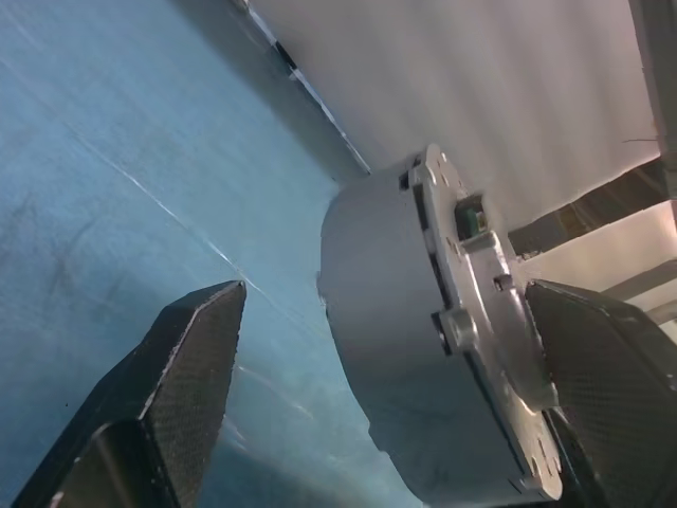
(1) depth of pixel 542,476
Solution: Looks like 9.0 cm.
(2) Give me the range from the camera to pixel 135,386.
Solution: It's roughly 6.2 cm from the lens.
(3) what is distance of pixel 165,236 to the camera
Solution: I'd estimate 21.0 cm.
